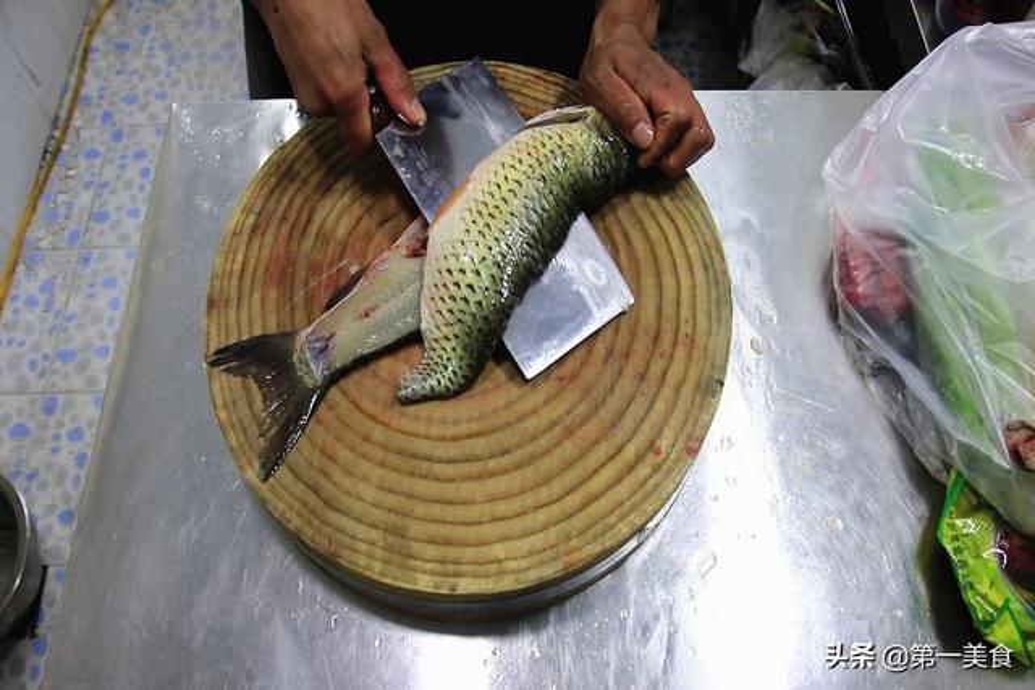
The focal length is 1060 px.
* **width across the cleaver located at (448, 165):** 11.3 centimetres
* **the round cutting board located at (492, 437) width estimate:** 36.6 centimetres
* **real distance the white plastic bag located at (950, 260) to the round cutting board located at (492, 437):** 35.3 centimetres
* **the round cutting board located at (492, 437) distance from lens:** 71.8 centimetres
